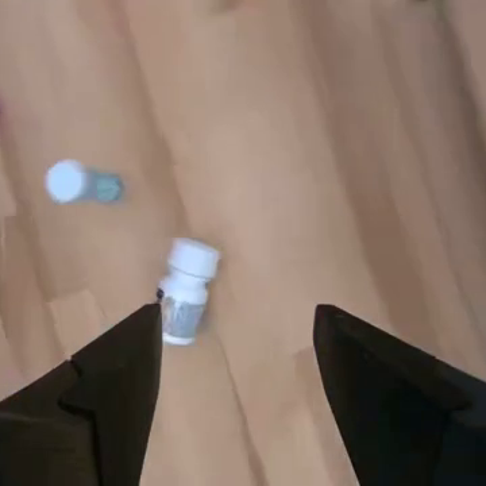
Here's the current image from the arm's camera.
Give the along-axis distance from the fingertip plane to the small white-capped bottle at (195, 258). Roughly is fine. Spell it out.
one hundred seventy-one millimetres
Does the small white-capped bottle at (195, 258) appear on the left or right relative to the tool tip?
left
